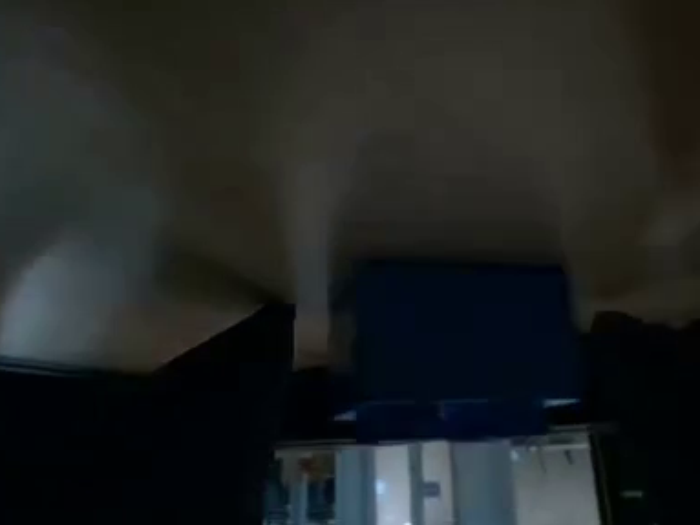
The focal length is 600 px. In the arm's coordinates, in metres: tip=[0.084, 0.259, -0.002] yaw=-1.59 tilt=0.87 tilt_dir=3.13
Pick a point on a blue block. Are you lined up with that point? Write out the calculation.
Blue block: pixel (459, 342)
Spot straight below the gripper: (449, 328)
Gap right in the image ≈ -0.001 m
Gap up in the image ≈ 0.023 m (measured parallel to the ground, though from here the point appears below the landing spot)
Image right, in the arm's axes = (cos(yaw), sin(yaw)) = (cos(-1.59), sin(-1.59)) = (-0.019, -1.000)
Image up, in the arm's axes = (-sin(yaw), cos(yaw)) = (1.000, -0.019)
Move = gap right × image right + gap up × image up = -0.001 × (-0.019, -1.000) + 0.023 × (1.000, -0.019) = (0.023, 0.001) m
Target = tip + move = (0.084, 0.259) + (0.023, 0.001) = (0.107, 0.260) m
Distance to move = √(0.023² + 0.001²) = 0.023 m
Lined up (within 0.02 m)? 0.023 ≥ 0.02, so no
